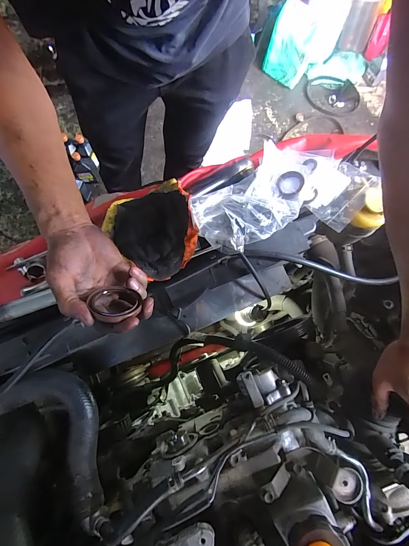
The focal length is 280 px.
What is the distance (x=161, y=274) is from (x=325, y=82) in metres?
1.88

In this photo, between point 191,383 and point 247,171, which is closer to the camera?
point 247,171

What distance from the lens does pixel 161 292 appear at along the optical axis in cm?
43.4

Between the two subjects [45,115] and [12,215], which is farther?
[12,215]

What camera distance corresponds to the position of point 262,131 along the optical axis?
5.606 feet

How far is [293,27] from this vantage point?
1541mm

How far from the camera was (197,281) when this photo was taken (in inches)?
17.59

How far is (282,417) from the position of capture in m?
0.38

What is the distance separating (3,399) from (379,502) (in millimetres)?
575

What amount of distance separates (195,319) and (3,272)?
1.256 feet

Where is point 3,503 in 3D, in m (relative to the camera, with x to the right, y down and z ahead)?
(-0.259, 0.296, 0.358)

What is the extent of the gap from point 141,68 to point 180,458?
62.9 cm

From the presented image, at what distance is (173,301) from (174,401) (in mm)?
472

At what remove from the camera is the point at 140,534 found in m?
0.37

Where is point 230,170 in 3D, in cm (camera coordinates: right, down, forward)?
(4.9, -18.8, 51.3)

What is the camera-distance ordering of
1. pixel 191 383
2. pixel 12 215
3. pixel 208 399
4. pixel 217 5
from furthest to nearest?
pixel 12 215, pixel 191 383, pixel 208 399, pixel 217 5

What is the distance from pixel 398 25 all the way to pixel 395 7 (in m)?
0.01

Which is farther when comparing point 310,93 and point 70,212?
point 310,93

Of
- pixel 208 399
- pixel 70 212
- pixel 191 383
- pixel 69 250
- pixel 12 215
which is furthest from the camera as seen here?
pixel 12 215

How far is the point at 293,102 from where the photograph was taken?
1704 millimetres

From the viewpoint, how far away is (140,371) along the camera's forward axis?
32.20 inches

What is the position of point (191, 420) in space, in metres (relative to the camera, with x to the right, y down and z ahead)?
(-0.026, 0.294, 0.554)

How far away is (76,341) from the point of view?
43.5 cm
